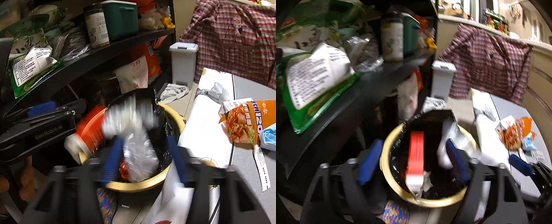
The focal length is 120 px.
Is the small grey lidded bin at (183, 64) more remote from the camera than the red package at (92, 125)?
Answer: yes
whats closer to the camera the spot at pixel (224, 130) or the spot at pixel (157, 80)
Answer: The spot at pixel (224, 130).
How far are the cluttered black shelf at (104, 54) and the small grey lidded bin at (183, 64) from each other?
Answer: Somewhere around 0.651 m.
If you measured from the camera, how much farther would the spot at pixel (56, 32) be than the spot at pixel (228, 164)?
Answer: Depth difference is 0.061 m.
